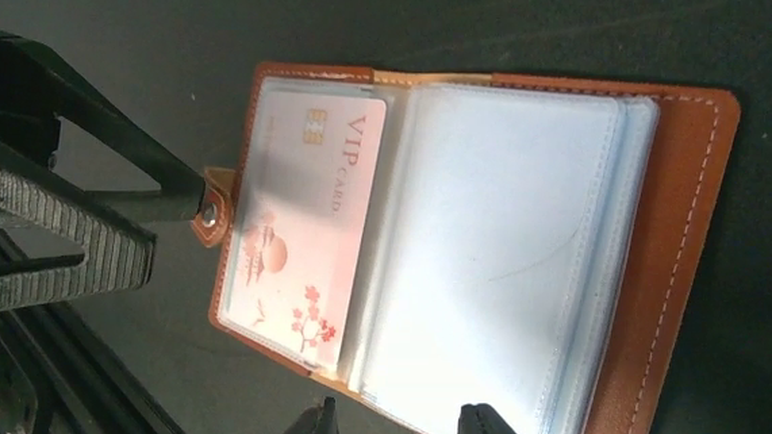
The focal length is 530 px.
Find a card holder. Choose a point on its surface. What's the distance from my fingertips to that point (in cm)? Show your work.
Where the fingertips would meet: at (397, 431), depth ≈ 9.6 cm
Card holder: at (582, 404), depth ≈ 12.3 cm
Forward = object depth - fingertip depth = 12.3 - 9.6 = 2.7 cm
Right of the fingertips ≈ 4.4 cm
Down from the fingertips ≈ 0.3 cm
Distance = √(forward² + right² + down²) = √(2.7² + 4.4² + 0.3²) = 5.2 cm
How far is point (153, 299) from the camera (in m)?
0.249
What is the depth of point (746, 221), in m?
0.111
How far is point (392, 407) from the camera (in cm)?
15.6
